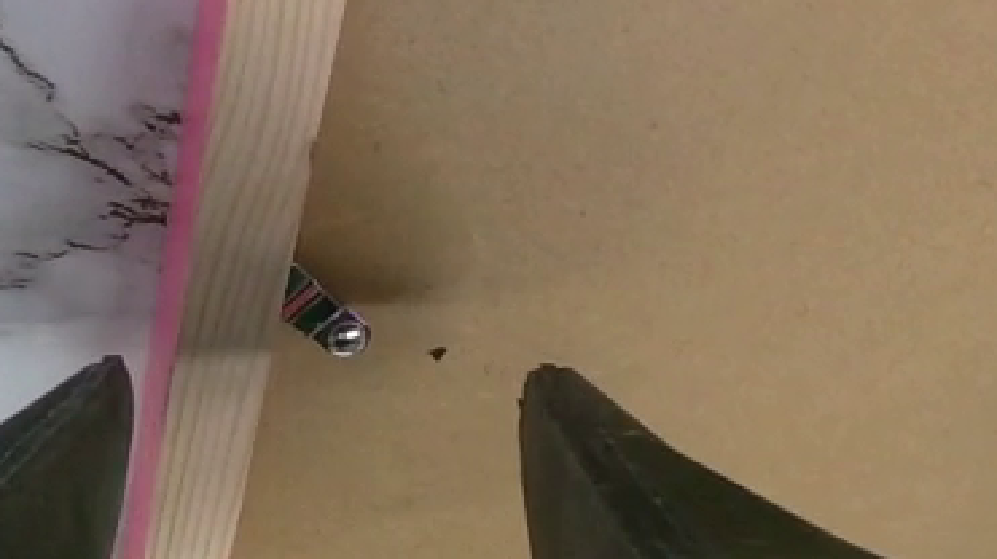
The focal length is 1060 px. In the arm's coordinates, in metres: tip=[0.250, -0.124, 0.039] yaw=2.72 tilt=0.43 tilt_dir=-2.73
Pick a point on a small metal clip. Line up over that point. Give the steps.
Small metal clip: pixel (313, 313)
Going straight down, the gripper lands at: (292, 297)
Offset right in the picture ≈ 0.003 m
Offset up in the picture ≈ -0.004 m
Picture right, in the arm's axes = (cos(yaw), sin(yaw)) = (cos(2.72), sin(2.72)) = (-0.912, 0.409)
Picture up, in the arm's axes = (-sin(yaw), cos(yaw)) = (-0.409, -0.912)
Move = offset right × picture right + offset up × picture up = 0.003 × (-0.912, 0.409) + (-0.004) × (-0.409, -0.912) = (-0.001, 0.005) m
New position = tip + move = (0.250, -0.124) + (-0.001, 0.005) = (0.249, -0.119) m
Distance to move = √((-0.001)² + 0.005²) = 0.005 m
Lined up already (within 0.02 m)? 0.005 < 0.02, so yes
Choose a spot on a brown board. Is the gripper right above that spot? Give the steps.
Brown board: pixel (780, 92)
Going straight down, the gripper lands at: (292, 297)
Offset right in the picture ≈ 0.085 m
Offset up in the picture ≈ 0.025 m
Picture right, in the arm's axes = (cos(yaw), sin(yaw)) = (cos(2.72), sin(2.72)) = (-0.912, 0.409)
Picture up, in the arm's axes = (-sin(yaw), cos(yaw)) = (-0.409, -0.912)
Move = offset right × picture right + offset up × picture up = 0.085 × (-0.912, 0.409) + 0.025 × (-0.409, -0.912) = (-0.088, 0.012) m
New position = tip + move = (0.250, -0.124) + (-0.088, 0.012) = (0.162, -0.112) m
Distance to move = √((-0.088)² + 0.012²) = 0.089 m
Lined up (within 0.02 m)? 0.089 ≥ 0.02, so no
